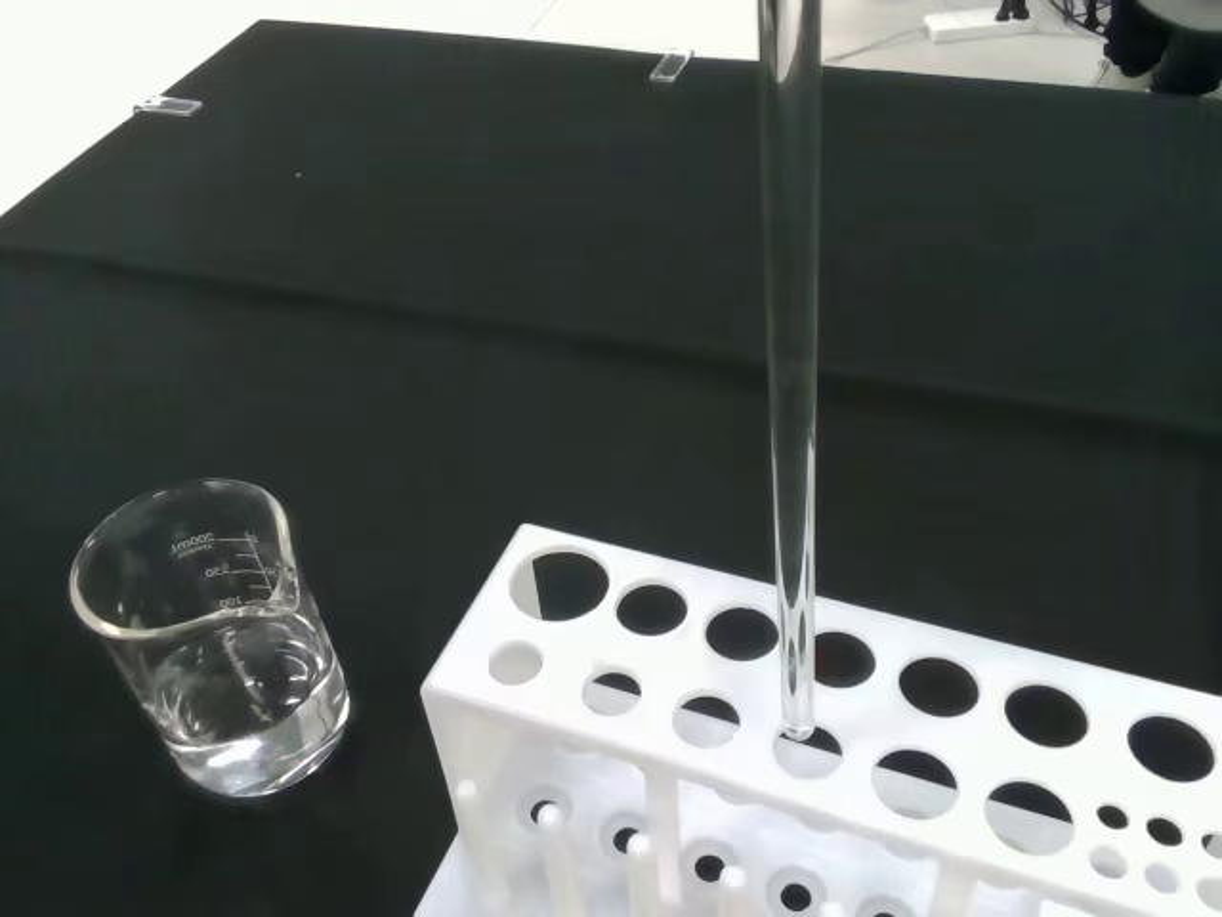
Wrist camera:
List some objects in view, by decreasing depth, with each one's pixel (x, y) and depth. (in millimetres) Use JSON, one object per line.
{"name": "clear glass beaker", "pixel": [195, 591], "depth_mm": 423}
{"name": "white plastic test tube rack", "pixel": [606, 721], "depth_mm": 324}

